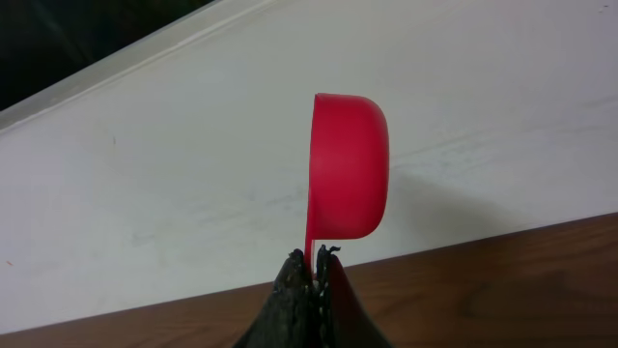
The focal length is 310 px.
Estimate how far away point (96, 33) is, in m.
1.557
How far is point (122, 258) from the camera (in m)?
0.507
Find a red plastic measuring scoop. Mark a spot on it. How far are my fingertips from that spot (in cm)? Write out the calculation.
Where the fingertips would meet: pixel (305, 287), depth ≈ 9.5 cm
Red plastic measuring scoop: pixel (349, 160), depth ≈ 9.3 cm
Forward = object depth - fingertip depth = 9.3 - 9.5 = -0.2 cm
Right of the fingertips ≈ 1.3 cm
Down from the fingertips ≈ -3.8 cm
Straight-line distance = sqrt(forward^2 + right^2 + down^2) = sqrt((-0.2)^2 + 1.3^2 + (-3.8)^2) = 4.0 cm
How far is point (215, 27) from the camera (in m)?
0.321
